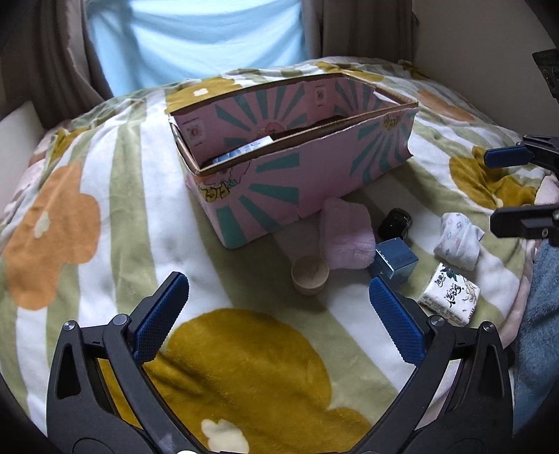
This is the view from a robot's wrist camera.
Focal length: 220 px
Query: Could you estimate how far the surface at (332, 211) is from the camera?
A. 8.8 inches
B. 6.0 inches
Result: A. 8.8 inches
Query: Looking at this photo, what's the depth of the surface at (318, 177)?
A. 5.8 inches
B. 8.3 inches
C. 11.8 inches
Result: B. 8.3 inches
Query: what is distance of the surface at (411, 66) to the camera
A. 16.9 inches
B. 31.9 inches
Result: B. 31.9 inches
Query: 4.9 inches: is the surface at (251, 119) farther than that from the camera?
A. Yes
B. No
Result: A. Yes
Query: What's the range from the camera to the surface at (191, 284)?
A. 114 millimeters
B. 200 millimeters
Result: B. 200 millimeters
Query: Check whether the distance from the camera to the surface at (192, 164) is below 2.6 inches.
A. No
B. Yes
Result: A. No
